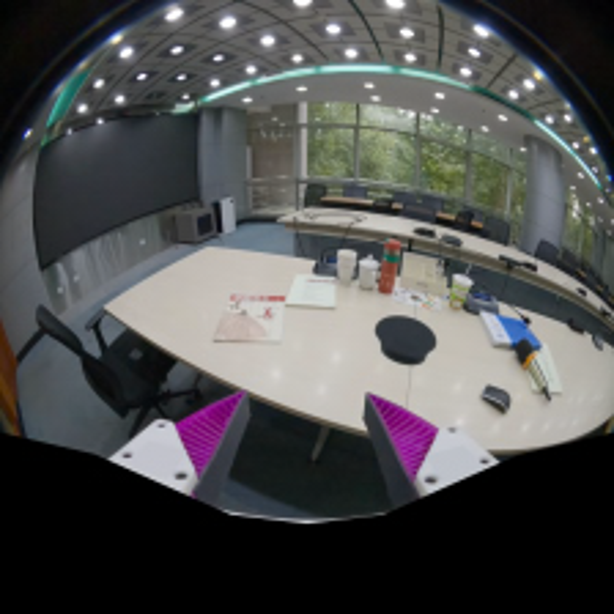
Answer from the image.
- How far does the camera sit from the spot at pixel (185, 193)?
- The camera's distance to the spot at pixel (185, 193) comes out to 150.2 in.
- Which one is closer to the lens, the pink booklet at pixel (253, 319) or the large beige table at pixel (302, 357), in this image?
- Comparing how far the pink booklet at pixel (253, 319) and the large beige table at pixel (302, 357) are from the camera, the nearer is the large beige table.
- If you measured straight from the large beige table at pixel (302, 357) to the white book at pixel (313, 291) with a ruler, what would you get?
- The white book at pixel (313, 291) lies at a distance from the large beige table at pixel (302, 357) of about 14.5 in.
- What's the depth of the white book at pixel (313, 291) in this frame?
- The depth of the white book at pixel (313, 291) is 37.7 in.
